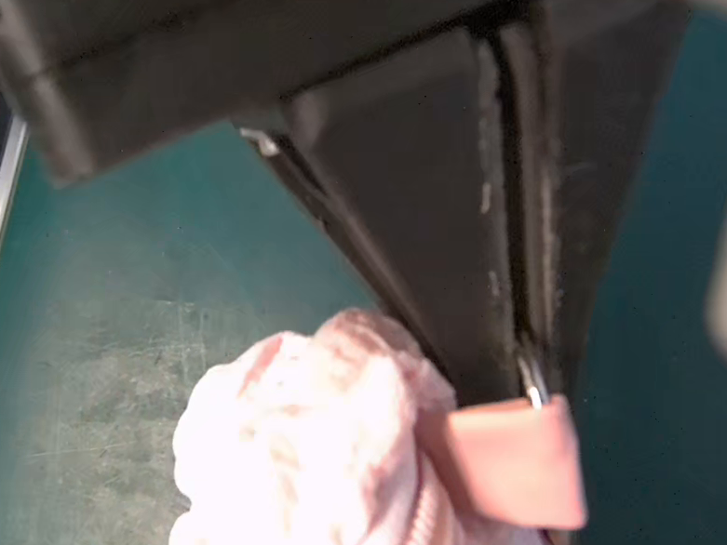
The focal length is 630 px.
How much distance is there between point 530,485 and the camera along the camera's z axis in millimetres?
89

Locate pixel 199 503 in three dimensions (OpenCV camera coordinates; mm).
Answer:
(-25, 33, 92)

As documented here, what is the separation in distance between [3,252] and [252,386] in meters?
0.26

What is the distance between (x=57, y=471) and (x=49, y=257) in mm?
94

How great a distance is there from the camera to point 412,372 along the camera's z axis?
89mm

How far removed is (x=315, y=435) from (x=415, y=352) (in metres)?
0.02

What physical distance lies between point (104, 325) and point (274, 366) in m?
0.21

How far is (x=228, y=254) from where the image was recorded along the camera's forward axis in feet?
0.92

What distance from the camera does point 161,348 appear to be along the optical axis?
0.27 meters

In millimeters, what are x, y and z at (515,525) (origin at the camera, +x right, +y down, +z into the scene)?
(22, 35, 90)

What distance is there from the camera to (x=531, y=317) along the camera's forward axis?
0.316 feet

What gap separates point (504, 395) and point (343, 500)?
3.5cm

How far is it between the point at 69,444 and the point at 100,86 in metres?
0.24

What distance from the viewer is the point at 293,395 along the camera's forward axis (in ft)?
0.29

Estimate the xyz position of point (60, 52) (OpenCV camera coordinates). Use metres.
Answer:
(-0.026, -0.017, 0.054)

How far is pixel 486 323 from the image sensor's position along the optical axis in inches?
3.61

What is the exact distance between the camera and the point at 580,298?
95 millimetres

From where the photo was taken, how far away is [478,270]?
0.284 feet
